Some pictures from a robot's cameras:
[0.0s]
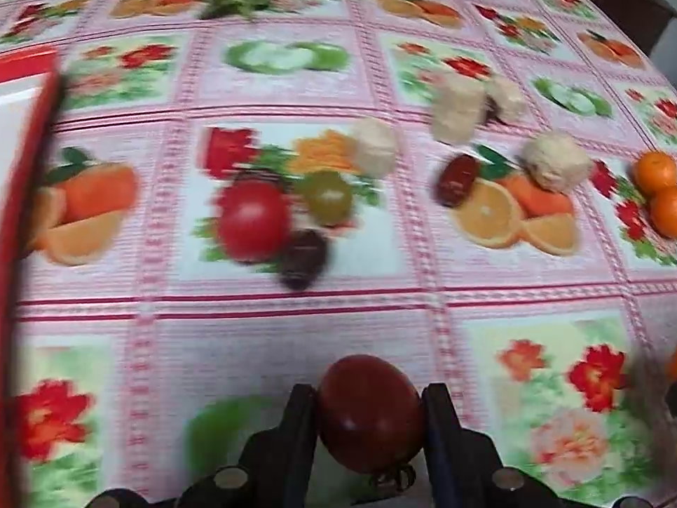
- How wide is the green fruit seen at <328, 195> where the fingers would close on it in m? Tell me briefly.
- Around 0.022 m across.
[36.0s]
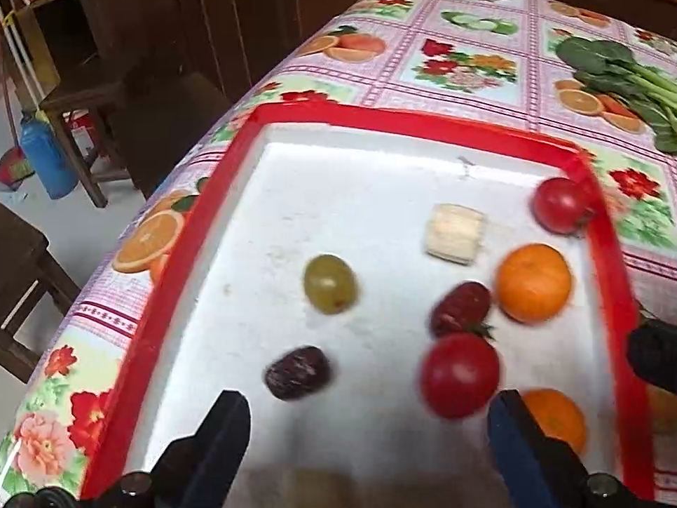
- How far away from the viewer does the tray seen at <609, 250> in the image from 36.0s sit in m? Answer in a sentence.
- I'd say 0.188 m.
